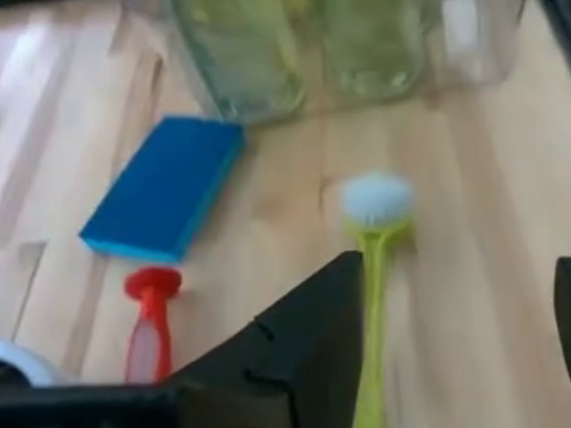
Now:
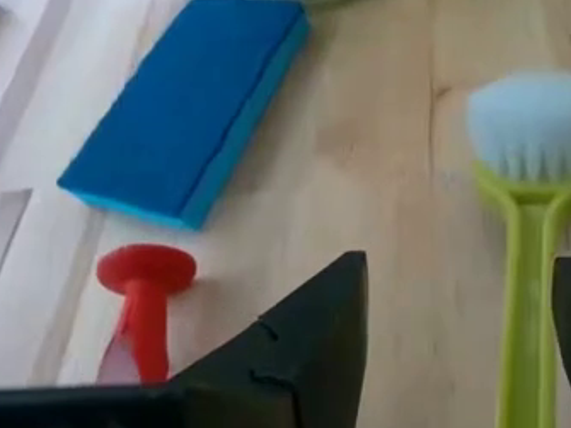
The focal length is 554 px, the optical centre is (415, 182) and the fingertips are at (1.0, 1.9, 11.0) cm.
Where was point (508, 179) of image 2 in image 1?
[360, 226]
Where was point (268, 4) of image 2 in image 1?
[218, 125]
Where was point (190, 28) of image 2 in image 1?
[165, 138]
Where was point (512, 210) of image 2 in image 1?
[363, 243]
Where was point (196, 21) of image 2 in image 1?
[170, 134]
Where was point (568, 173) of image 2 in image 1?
[389, 222]
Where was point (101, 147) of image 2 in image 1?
[109, 211]
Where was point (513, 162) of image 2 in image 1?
[363, 217]
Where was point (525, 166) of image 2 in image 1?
[368, 219]
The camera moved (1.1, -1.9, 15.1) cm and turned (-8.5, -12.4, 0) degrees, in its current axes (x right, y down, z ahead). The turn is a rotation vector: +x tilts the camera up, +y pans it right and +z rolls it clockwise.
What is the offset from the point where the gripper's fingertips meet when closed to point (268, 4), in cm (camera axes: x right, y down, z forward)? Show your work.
Match in image 1: (218, 125)
Lens distortion: small
Without the rotation = (218, 125) rotated by (8.5, 12.4, 0) degrees = (342, 45)
Shift in x = 342 - 268 = 74 px
Pixels from centre = 342 - 415 = -73 px
Depth = (focal length × move right - pixels from centre × move ahead) / shift = (554 × 1.1 - (-73) × 15.1) / 74 = (609.4 - (-1102.3)) / 74 = 1711.7 / 74 = 23.1 cm
Right of the camera = (x - centre x) × depth / focal length = (268 - 415) × 23.1 / 554 = -6.1 cm
Down from the camera = (y - centre y) × depth / focal length = (4 - 182) × 23.1 / 554 = -7.4 cm
Offset = (right, down, depth) - fingertips = (-6.1, -7.4, 23.1) - (1.0, 1.9, 11.0) = (-7.1, -9.3, 12.1) cm
If I closed now, would that point be between the fingertips? no
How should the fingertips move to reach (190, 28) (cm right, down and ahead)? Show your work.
Match in image 1: (165, 138)
Lens distortion: small
Without the rotation = (165, 138) rotated by (8.5, 12.4, 0) degrees = (295, 59)
Shift in x = 295 - 190 = 105 px
Pixels from centre = 295 - 415 = -120 px
Depth = (focal length × move right - pixels from centre × move ahead) / shift = (554 × 1.1 - (-120) × 15.1) / 105 = (609.4 - (-1812)) / 105 = 2421.4 / 105 = 23.1 cm
Right of the camera = (x - centre x) × depth / focal length = (190 - 415) × 23.1 / 554 = -9.4 cm
Down from the camera = (y - centre y) × depth / focal length = (28 - 182) × 23.1 / 554 = -6.4 cm
Offset = (right, down, depth) - fingertips = (-9.4, -6.4, 23.1) - (1.0, 1.9, 11.0) = (-10.4, -8.3, 12.1) cm
If I closed now, would that point be between the fingertips? no
